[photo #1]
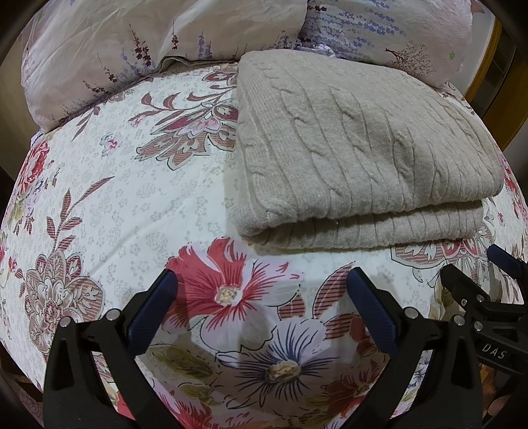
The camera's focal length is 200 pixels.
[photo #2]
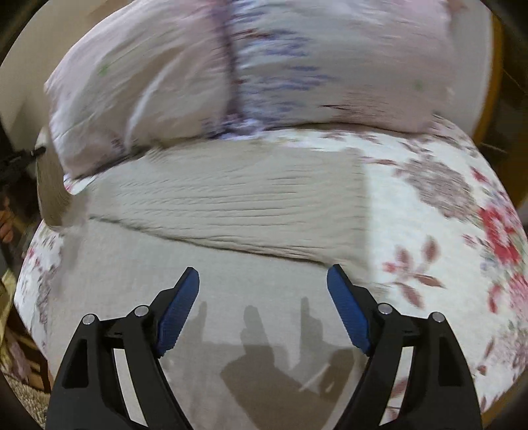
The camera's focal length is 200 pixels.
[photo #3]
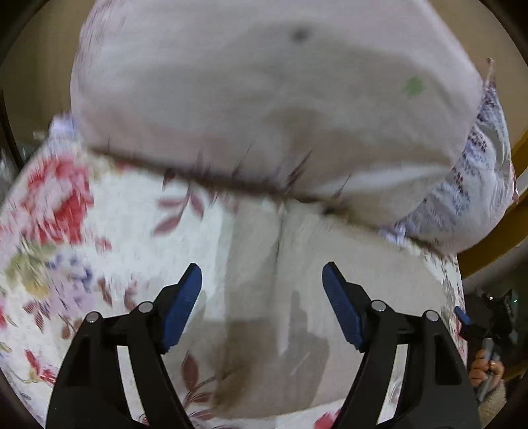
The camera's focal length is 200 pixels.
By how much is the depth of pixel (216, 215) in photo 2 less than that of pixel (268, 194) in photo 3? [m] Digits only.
0.070
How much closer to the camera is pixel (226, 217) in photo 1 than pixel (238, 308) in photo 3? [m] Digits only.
0.060
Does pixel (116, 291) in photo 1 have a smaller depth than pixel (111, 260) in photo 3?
Yes
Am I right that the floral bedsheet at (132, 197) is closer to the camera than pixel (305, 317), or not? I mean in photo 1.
No
